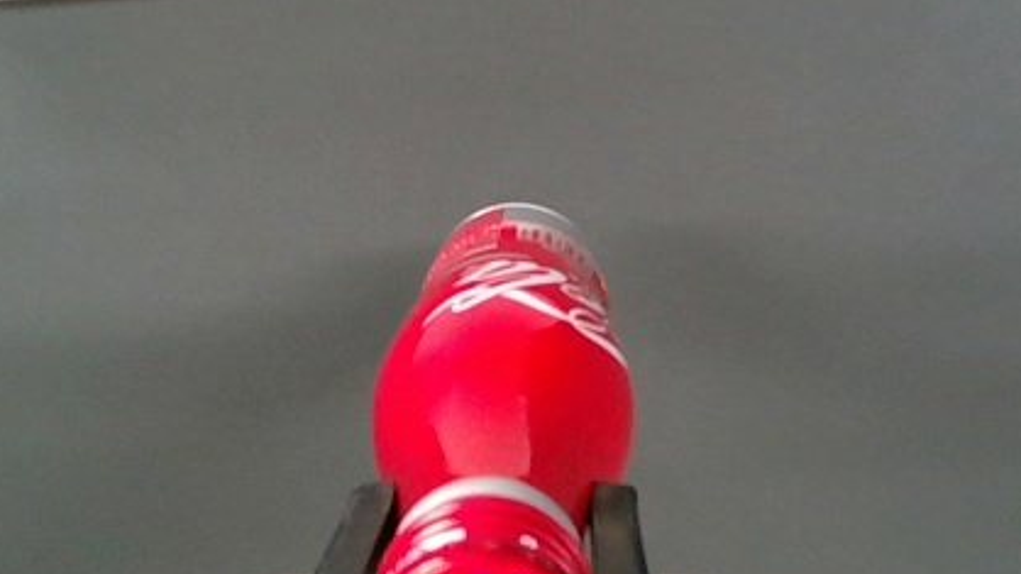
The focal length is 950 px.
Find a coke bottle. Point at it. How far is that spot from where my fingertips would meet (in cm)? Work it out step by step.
Where the fingertips would meet: at (482, 537), depth ≈ 15.5 cm
Coke bottle: at (506, 396), depth ≈ 15.8 cm
Forward = object depth − fingertip depth = 15.8 − 15.5 = 0.3 cm
Right of the fingertips ≈ 0.4 cm
Down from the fingertips ≈ -2.3 cm
Straight-line distance = √(forward² + right² + down²) = √(0.3² + 0.4² + (-2.3)²) = 2.4 cm
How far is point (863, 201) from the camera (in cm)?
39.4
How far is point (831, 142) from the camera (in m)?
0.389
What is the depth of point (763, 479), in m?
0.414
